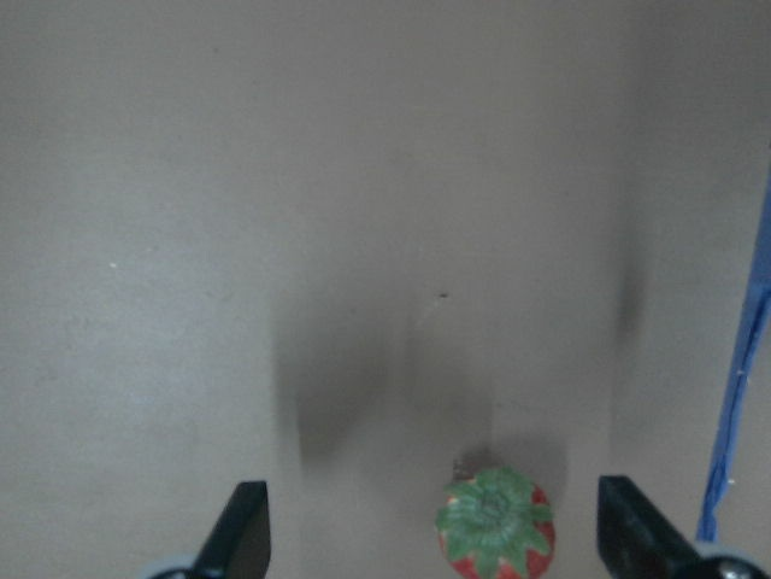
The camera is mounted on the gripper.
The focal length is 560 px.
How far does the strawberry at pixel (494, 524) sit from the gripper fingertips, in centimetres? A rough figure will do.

2 cm away.

